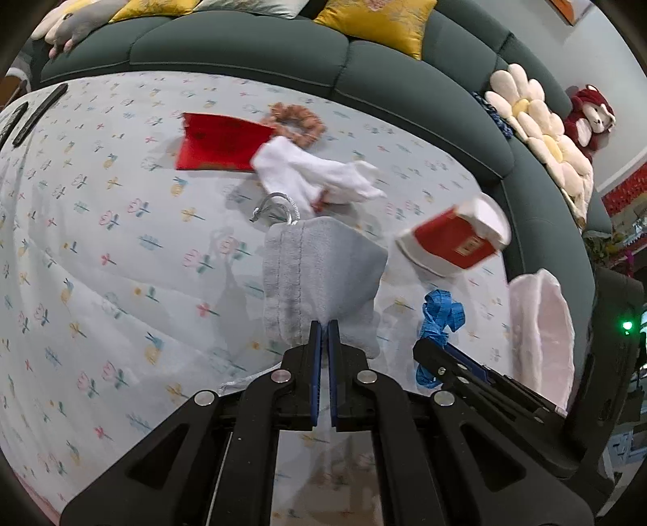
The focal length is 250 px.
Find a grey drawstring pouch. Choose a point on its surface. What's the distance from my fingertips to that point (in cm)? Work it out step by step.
Where the fingertips would meet: pixel (324, 327), depth ~ 13.1 cm
Grey drawstring pouch: pixel (322, 271), depth ~ 12.3 cm
Forward = object depth - fingertip depth = 12.3 - 13.1 = -0.8 cm
Right of the fingertips ~ -0.1 cm
Down from the fingertips ~ -3.0 cm
Total distance = sqrt(forward**2 + right**2 + down**2) = sqrt((-0.8)**2 + (-0.1)**2 + (-3.0)**2) = 3.1 cm
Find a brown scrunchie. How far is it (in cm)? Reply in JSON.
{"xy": [302, 115], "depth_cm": 24.5}
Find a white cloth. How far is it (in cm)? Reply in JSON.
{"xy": [288, 170], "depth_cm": 18.4}
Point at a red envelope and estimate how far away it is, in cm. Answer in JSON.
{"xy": [216, 141], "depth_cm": 19.8}
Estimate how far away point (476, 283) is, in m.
0.252
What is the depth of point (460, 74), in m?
0.788
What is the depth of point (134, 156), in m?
0.177
